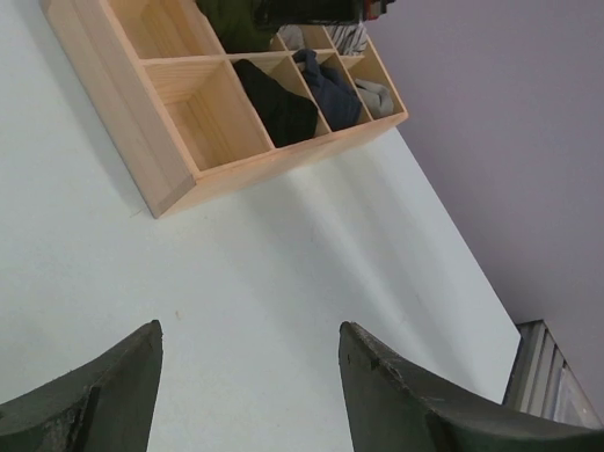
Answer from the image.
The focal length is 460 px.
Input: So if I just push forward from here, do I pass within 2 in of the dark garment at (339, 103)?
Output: No
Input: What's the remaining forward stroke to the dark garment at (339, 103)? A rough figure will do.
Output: 0.28 m
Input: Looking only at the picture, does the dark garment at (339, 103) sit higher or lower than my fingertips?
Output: Higher
